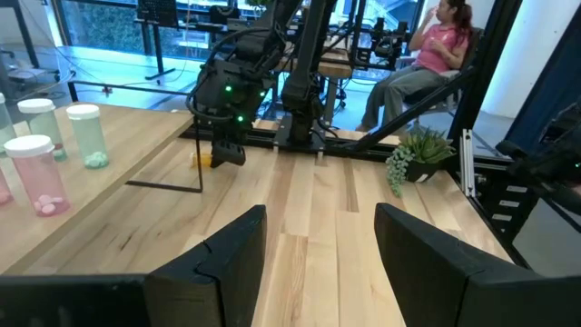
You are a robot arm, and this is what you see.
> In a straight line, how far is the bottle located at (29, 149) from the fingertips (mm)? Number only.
238
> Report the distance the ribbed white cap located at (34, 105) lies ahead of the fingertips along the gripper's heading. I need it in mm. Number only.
201
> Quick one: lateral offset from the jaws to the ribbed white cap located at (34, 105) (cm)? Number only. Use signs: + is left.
27.3
